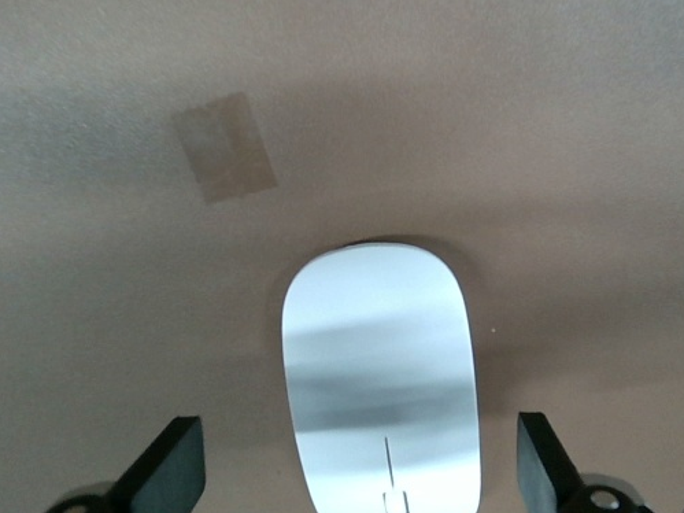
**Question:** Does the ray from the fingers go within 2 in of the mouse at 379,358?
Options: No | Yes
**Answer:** Yes

